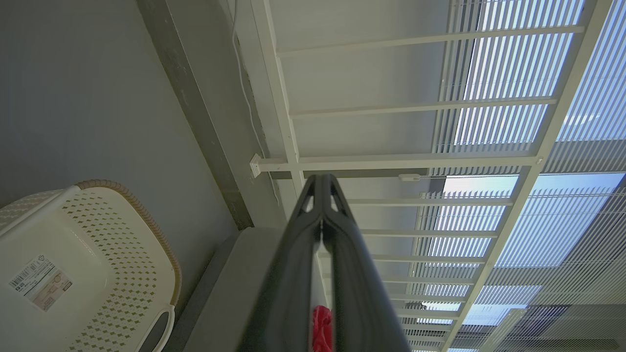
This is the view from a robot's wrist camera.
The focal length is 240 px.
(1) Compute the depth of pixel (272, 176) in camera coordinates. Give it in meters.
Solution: About 1.13 m.
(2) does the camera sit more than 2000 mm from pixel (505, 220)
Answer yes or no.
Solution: No.
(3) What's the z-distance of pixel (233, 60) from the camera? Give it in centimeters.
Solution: About 79 cm.
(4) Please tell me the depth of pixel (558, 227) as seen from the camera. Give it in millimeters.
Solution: About 1160 mm.
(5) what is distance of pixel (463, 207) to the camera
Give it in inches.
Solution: About 40 in.
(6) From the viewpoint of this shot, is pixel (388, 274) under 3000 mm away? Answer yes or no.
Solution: Yes.
